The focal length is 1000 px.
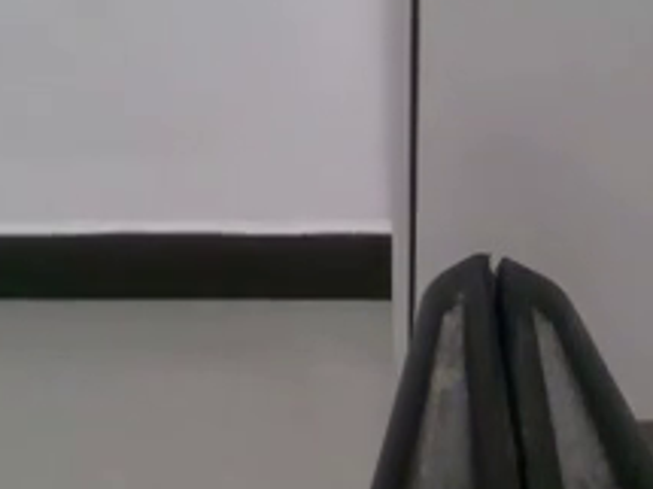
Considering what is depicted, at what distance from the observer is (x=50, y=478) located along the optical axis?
0.864 m

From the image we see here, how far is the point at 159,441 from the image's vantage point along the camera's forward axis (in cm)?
88.9

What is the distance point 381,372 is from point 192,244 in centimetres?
21.9

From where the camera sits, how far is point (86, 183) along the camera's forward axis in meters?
0.954

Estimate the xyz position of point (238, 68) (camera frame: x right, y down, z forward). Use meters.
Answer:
(-0.073, -0.148, 0.872)

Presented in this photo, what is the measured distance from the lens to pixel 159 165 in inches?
36.91

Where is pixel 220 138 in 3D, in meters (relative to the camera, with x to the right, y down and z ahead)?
(-0.093, -0.094, 0.916)

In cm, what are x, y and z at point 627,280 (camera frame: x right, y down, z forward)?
(18.7, 2.2, 60.6)

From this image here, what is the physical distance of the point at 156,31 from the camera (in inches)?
33.73

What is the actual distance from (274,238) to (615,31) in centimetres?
51.7

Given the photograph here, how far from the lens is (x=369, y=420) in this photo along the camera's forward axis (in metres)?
0.891

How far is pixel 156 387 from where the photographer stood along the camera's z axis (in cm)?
93.5

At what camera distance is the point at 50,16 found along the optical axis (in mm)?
854

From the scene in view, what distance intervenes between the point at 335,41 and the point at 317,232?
197 millimetres

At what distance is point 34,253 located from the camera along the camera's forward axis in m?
0.992
